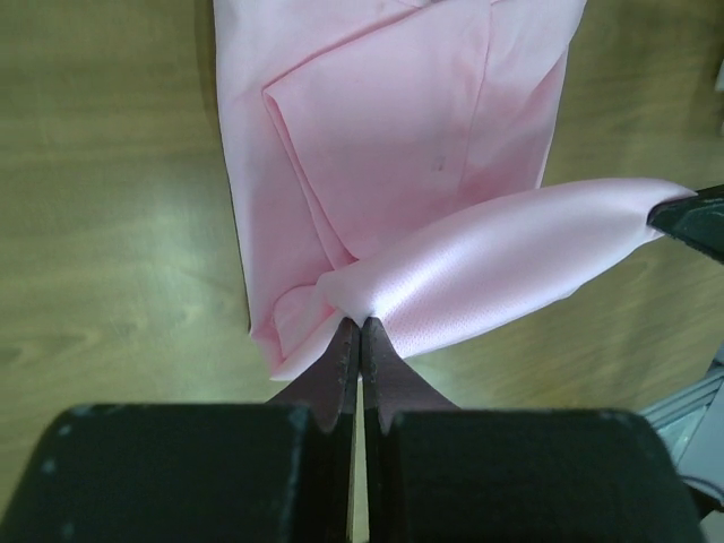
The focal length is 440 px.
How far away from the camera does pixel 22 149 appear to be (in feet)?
0.595

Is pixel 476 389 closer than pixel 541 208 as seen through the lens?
No

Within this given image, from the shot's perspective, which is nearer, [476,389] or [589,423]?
[589,423]

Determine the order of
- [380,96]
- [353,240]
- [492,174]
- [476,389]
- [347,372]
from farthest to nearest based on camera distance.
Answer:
[476,389] → [492,174] → [353,240] → [380,96] → [347,372]

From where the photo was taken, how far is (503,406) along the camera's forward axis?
44.1 cm

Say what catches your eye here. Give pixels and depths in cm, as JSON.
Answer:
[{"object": "light pink t-shirt", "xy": [395, 148], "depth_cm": 26.1}]

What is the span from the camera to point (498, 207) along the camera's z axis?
0.647ft

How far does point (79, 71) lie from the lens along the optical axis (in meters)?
0.180

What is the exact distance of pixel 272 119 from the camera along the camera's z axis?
222 mm

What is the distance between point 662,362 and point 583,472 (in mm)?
677

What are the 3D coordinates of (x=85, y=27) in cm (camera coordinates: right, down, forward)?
(-11.0, -9.5, 17.5)

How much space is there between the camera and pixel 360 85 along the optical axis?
9.21 inches

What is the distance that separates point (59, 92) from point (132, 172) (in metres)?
0.040

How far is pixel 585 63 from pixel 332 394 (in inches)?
12.39

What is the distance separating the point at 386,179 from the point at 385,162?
0.40 inches

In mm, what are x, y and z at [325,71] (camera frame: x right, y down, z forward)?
(-19, -99, 223)

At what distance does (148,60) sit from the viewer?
189mm

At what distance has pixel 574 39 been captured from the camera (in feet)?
0.943
